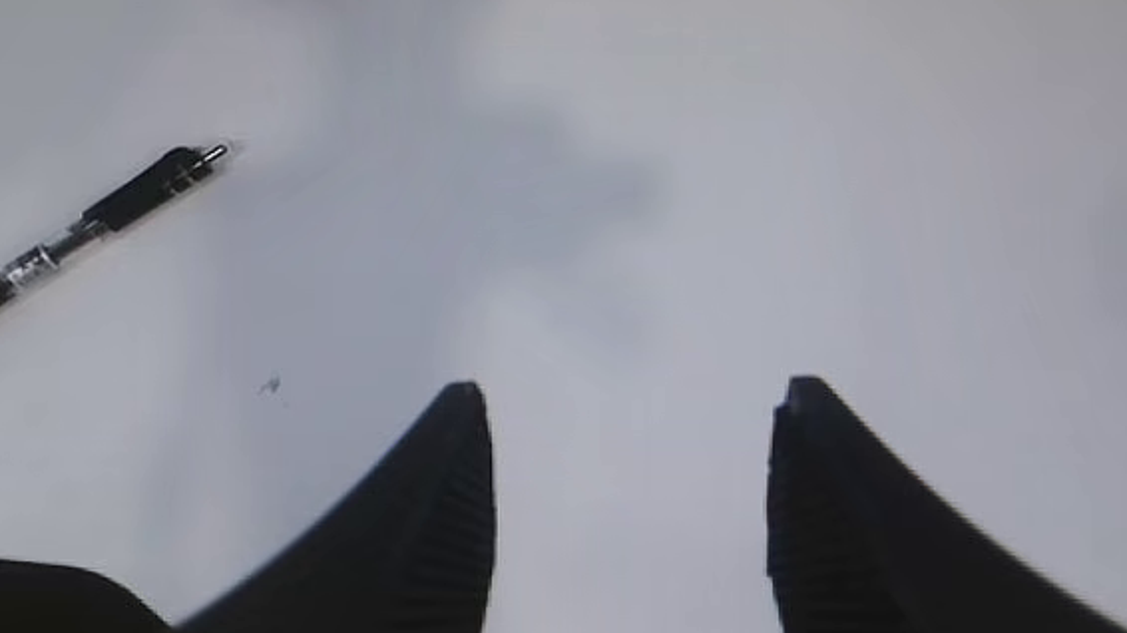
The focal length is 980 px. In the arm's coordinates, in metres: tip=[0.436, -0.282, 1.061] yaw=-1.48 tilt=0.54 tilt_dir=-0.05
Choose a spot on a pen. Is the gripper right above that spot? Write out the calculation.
Pen: at (184, 166)
Going straight down, the gripper lands at: (558, 338)
Offset right in the image: about -0.147 m
Offset up in the image: about 0.069 m
Image right, in the arm's axes = (cos(yaw), sin(yaw)) = (cos(-1.48), sin(-1.48)) = (0.091, -0.996)
Image up, in the arm's axes = (-sin(yaw), cos(yaw)) = (0.996, 0.091)
Move = offset right * image right + offset up * image up = -0.147 * (0.091, -0.996) + 0.069 * (0.996, 0.091) = (0.055, 0.153) m
Goal = tip + move = (0.436, -0.282) + (0.055, 0.153) = (0.491, -0.129) m
Distance to move = sqrt(0.055^2 + 0.153^2) = 0.163 m
Lined up (within 0.02 m)? 0.163 >= 0.02, so no
